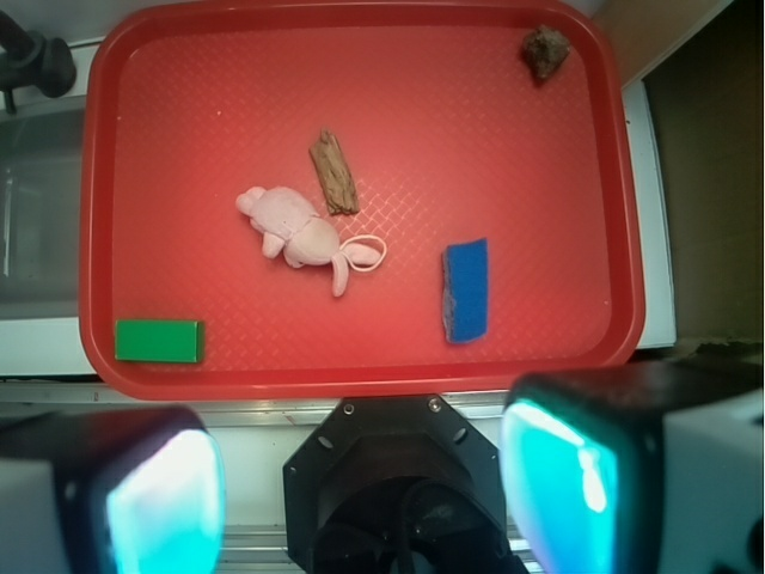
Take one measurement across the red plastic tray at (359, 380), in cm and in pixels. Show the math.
Real span ≈ 40.4 cm
Edges: (83, 200), (634, 200)
Span in the image = 634 - 83 = 551 px
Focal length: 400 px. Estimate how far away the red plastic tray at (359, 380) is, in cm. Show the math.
Depth = focal length × real span / span in the image = 400 × 40.4 / 551 = 29.3 cm
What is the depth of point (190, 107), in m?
0.293
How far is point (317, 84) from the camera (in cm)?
29.4
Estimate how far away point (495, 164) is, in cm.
29.2
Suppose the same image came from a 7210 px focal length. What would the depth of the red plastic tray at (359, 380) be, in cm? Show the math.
Depth = focal length × real span / span in the image = 7210 × 40.4 / 551 = 528.6 cm
